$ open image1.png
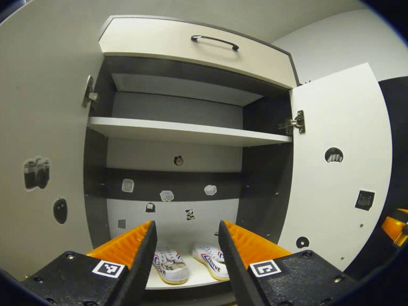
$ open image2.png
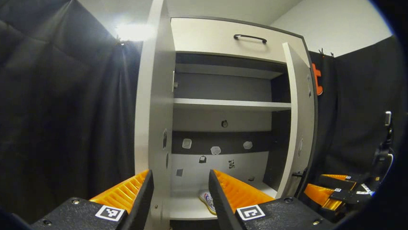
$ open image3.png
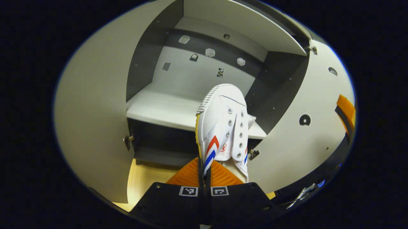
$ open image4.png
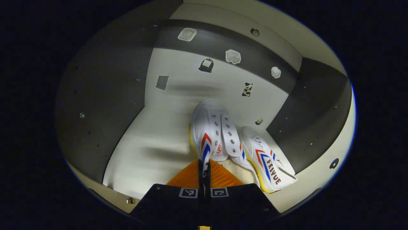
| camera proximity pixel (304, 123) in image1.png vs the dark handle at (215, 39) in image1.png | dark handle at (215, 39) in image1.png |
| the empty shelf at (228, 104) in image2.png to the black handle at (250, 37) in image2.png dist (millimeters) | 251 |
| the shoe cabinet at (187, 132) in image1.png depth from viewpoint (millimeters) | 329 |
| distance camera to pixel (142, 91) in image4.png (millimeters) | 227 |
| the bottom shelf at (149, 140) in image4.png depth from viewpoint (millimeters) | 184 |
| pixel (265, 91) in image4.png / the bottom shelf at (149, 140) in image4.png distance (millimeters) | 352 |
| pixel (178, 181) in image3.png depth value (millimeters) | 77 |
